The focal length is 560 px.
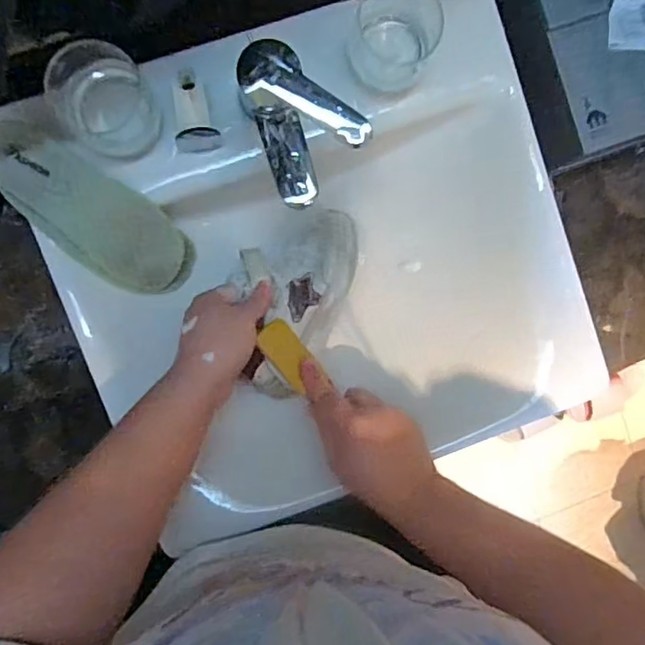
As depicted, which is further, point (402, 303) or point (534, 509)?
point (534, 509)

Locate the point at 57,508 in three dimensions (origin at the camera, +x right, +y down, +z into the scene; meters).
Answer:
(-0.170, 0.120, 0.369)

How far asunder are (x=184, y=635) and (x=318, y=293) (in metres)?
0.326

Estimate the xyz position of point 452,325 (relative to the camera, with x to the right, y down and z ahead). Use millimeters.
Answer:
(141, 3, 589)

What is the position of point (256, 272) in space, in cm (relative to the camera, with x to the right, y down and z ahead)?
(-6.2, -4.8, 54.0)

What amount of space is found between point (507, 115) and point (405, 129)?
98mm

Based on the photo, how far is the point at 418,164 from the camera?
564mm

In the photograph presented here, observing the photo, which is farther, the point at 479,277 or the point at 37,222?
the point at 479,277

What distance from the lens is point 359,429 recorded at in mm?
460

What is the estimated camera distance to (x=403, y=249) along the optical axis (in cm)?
59.4

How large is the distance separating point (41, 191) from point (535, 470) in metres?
1.330

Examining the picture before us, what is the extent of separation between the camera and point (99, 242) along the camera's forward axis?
509 mm

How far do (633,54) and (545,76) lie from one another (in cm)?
8.7

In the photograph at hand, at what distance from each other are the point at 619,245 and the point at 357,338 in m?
0.352

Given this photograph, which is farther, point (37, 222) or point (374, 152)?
point (374, 152)

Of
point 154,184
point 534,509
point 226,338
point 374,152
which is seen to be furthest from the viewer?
point 534,509

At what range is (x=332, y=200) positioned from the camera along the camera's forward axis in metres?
0.591

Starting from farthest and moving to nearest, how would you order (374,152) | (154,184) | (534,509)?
(534,509)
(374,152)
(154,184)

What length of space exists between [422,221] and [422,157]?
0.212 feet

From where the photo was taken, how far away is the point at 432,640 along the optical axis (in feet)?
0.852

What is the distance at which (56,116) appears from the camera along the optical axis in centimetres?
46.7

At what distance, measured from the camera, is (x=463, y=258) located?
22.64 inches

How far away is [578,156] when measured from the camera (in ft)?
1.755
